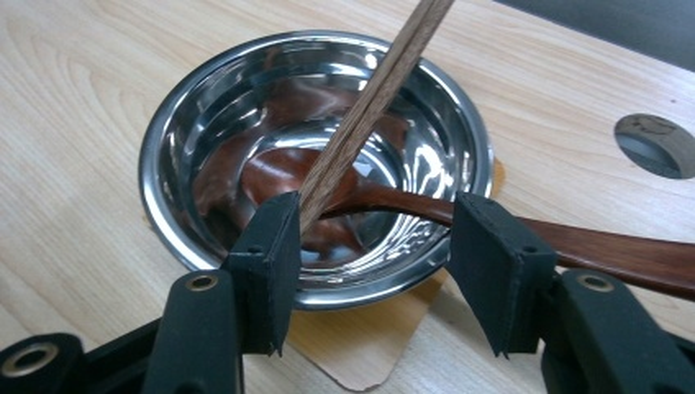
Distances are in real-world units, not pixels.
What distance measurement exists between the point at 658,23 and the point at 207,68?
1759 mm

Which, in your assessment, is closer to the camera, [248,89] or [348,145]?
[348,145]

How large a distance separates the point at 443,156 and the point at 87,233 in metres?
0.17

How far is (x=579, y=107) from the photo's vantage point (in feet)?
0.74

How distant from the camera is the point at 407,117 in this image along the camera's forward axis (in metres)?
0.17

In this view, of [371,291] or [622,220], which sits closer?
[371,291]

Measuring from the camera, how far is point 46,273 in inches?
6.26

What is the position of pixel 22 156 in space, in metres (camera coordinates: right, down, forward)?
(-0.176, -0.022, 0.192)

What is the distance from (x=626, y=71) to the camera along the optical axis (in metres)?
0.24

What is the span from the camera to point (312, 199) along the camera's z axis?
4.54 inches

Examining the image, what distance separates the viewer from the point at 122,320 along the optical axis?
0.15 metres

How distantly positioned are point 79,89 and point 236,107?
12.5cm

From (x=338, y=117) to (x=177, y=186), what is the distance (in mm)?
88

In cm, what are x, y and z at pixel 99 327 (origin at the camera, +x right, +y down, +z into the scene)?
(-10.4, 5.5, 14.8)

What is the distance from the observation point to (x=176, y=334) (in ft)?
0.18

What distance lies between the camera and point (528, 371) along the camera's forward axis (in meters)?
0.14

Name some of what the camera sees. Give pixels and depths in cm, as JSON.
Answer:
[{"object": "dark red-brown wooden spoon", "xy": [623, 250], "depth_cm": 8.0}, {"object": "steel bowl", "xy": [248, 107], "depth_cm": 17.4}]

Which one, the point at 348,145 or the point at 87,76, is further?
the point at 87,76
